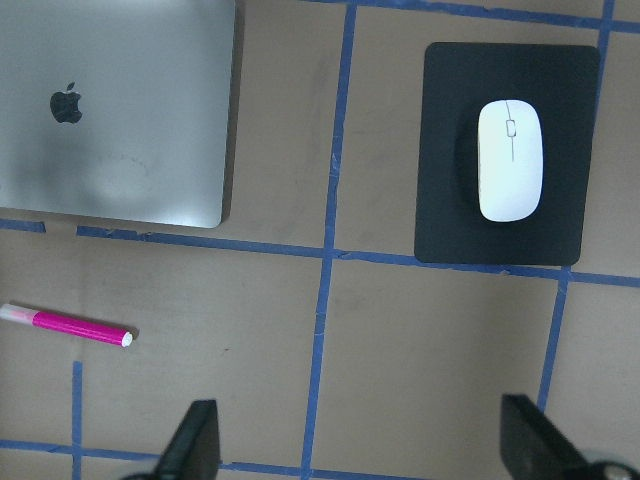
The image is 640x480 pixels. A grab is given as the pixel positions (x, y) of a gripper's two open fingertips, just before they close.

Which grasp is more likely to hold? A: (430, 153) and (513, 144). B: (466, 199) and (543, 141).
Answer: B

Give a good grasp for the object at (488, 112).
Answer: [[462, 163], [545, 159]]

